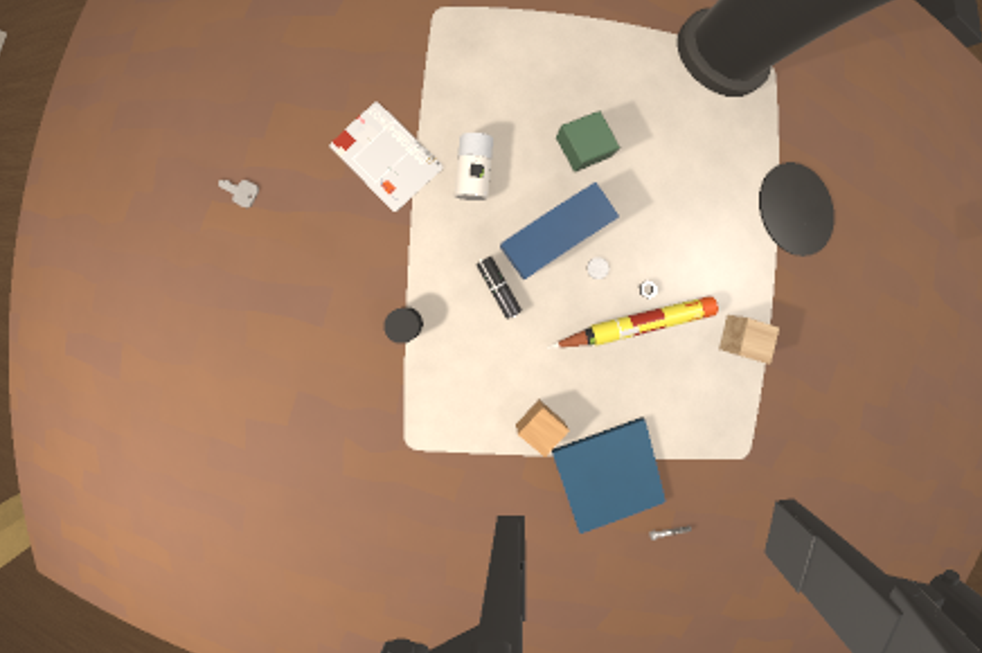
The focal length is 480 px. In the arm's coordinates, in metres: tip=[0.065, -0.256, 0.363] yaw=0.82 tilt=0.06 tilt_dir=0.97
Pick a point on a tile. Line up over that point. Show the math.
Tile: pixel (609, 476)
Going straight down, the gripper lands at: (544, 369)
Error right in the picture ≈ 0.057 m
Error up in the picture ≈ -0.093 m
Picture right, in the arm's axes = (cos(yaw), sin(yaw)) = (cos(0.82), sin(0.82)) = (0.682, 0.731)
Picture up, in the arm's axes = (-sin(yaw), cos(yaw)) = (-0.731, 0.682)
Move = error right * picture right + error up * picture up = 0.057 * (0.682, 0.731) + (-0.093) * (-0.731, 0.682) = (0.107, -0.022) m
Goal = tip + move = (0.065, -0.256) + (0.107, -0.022) = (0.172, -0.278) m
Length of the move = sqrt(0.107^2 + (-0.022)^2) = 0.109 m
Lined up to begin with (within 0.02 m)? 0.109 >= 0.02, so no
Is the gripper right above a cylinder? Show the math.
Cylinder: pixel (404, 325)
Going straight down, the gripper lands at: (544, 369)
Error right in the picture ≈ -0.108 m
Error up in the picture ≈ 0.041 m
Picture right, in the arm's axes = (cos(yaw), sin(yaw)) = (cos(0.82), sin(0.82)) = (0.682, 0.731)
Picture up, in the arm's axes = (-sin(yaw), cos(yaw)) = (-0.731, 0.682)
Move = error right * picture right + error up * picture up = -0.108 * (0.682, 0.731) + 0.041 * (-0.731, 0.682) = (-0.104, -0.051) m
Goal = tip + move = (0.065, -0.256) + (-0.104, -0.051) = (-0.039, -0.307) m
Length of the move = sqrt((-0.104)^2 + (-0.051)^2) = 0.116 m
Lined up (within 0.02 m)? 0.116 >= 0.02, so no
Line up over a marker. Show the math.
Marker: pixel (640, 323)
Going straight down, the gripper lands at: (544, 369)
Error right in the picture ≈ 0.076 m
Error up in the picture ≈ 0.039 m
Picture right, in the arm's axes = (cos(yaw), sin(yaw)) = (cos(0.82), sin(0.82)) = (0.682, 0.731)
Picture up, in the arm's axes = (-sin(yaw), cos(yaw)) = (-0.731, 0.682)
Move = error right * picture right + error up * picture up = 0.076 * (0.682, 0.731) + 0.039 * (-0.731, 0.682) = (0.023, 0.082) m
Goal = tip + move = (0.065, -0.256) + (0.023, 0.082) = (0.088, -0.174) m
Length of the move = sqrt(0.023^2 + 0.082^2) = 0.085 m
Lined up to begin with (within 0.02 m)? 0.085 >= 0.02, so no
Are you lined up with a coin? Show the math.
Coin: pixel (597, 269)
Going straight down, the gripper lands at: (544, 369)
Error right in the picture ≈ 0.044 m
Error up in the picture ≈ 0.082 m
Picture right, in the arm's axes = (cos(yaw), sin(yaw)) = (cos(0.82), sin(0.82)) = (0.682, 0.731)
Picture up, in the arm's axes = (-sin(yaw), cos(yaw)) = (-0.731, 0.682)
Move = error right * picture right + error up * picture up = 0.044 * (0.682, 0.731) + 0.082 * (-0.731, 0.682) = (-0.030, 0.088) m
Goal = tip + move = (0.065, -0.256) + (-0.030, 0.088) = (0.035, -0.168) m
Length of the move = sqrt((-0.030)^2 + 0.088^2) = 0.093 m
Lined up (within 0.02 m)? 0.093 >= 0.02, so no
